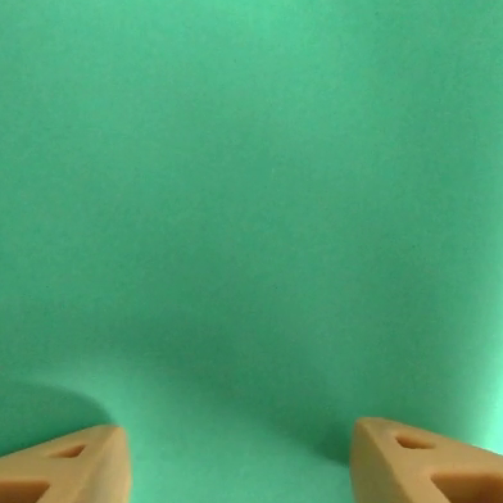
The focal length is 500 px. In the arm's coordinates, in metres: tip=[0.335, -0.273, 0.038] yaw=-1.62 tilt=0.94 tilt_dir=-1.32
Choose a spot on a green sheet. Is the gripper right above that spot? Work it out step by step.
Green sheet: at (266, 189)
Going straight down, the gripper lands at: (235, 442)
Error right in the picture ≈ 0.002 m
Error up in the picture ≈ 0.047 m
Picture right, in the arm's axes = (cos(yaw), sin(yaw)) = (cos(-1.62), sin(-1.62)) = (-0.049, -0.999)
Picture up, in the arm's axes = (-sin(yaw), cos(yaw)) = (0.999, -0.049)
Move = error right · picture right + error up · picture up = 0.002 · (-0.049, -0.999) + 0.047 · (0.999, -0.049) = (0.047, -0.004) m
Goal = tip + move = (0.335, -0.273) + (0.047, -0.004) = (0.382, -0.277) m
Length of the move = √(0.047² + (-0.004)²) = 0.047 m
Lined up (within 0.02 m)? 0.047 ≥ 0.02, so no
